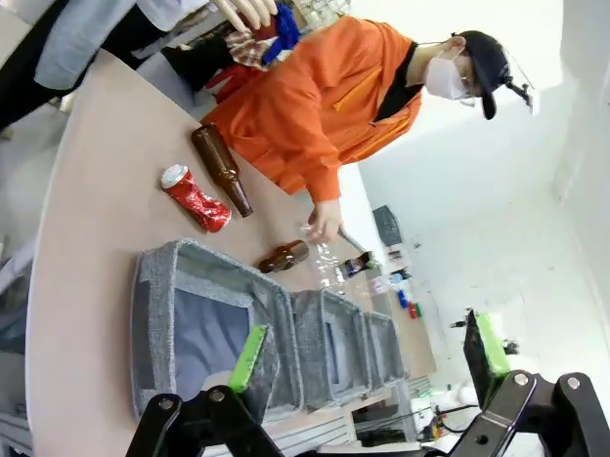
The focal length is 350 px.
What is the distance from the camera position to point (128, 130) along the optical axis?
509 millimetres

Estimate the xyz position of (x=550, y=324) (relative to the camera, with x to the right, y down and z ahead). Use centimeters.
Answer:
(264.4, 102.7, 306.7)

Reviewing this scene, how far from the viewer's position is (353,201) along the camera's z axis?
168.3cm

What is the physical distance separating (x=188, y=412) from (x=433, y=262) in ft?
13.27

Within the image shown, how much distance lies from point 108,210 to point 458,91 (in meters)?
0.79

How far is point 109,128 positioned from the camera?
0.47 metres

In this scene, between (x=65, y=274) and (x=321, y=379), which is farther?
(x=321, y=379)

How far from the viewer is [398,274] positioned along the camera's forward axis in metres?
2.25

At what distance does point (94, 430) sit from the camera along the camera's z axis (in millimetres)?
288

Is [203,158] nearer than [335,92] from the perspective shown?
Yes

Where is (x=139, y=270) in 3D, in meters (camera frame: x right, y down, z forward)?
(-0.212, 0.053, 0.417)

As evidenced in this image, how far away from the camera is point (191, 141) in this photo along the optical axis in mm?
667

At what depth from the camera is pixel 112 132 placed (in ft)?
1.56

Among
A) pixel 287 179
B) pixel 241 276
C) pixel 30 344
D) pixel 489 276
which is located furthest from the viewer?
pixel 489 276

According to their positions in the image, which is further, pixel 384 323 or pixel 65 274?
pixel 384 323

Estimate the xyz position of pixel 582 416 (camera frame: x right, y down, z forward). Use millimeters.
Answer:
(74, 50, 63)

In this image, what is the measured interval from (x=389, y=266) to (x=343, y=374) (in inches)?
59.29

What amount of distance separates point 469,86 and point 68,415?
0.97 m

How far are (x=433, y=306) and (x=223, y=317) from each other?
352.9cm

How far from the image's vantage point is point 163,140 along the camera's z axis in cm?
59.1

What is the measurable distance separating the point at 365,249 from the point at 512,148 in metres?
2.46

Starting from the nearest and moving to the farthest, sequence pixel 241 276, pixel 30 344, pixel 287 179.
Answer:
pixel 30 344 < pixel 241 276 < pixel 287 179

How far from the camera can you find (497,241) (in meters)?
3.66
